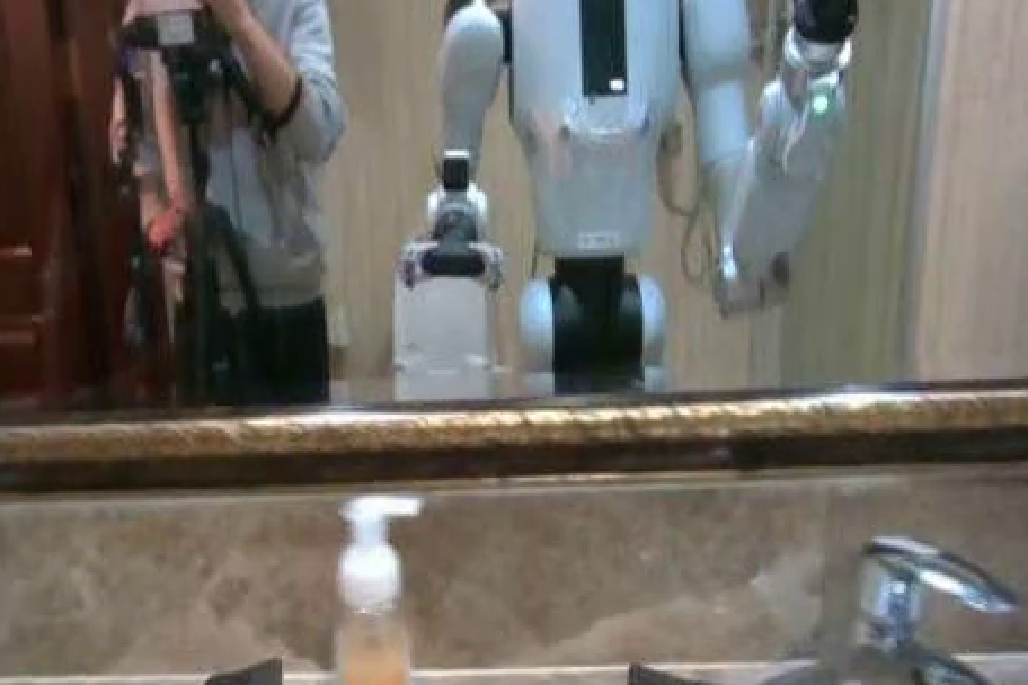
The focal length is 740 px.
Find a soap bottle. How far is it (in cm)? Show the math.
Location: (373, 636)
Edges: (338, 628), (406, 631)
Apparent size = √((406 - 338)² + (631 - 628)²) = 68 px
Actual size ≈ 3.8 cm
Depth = focal length · actual size / apparent size = 740 · 3.8 / 68 = 41.4 cm
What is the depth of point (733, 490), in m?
0.475
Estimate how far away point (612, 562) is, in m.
0.488
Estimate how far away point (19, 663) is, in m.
0.515
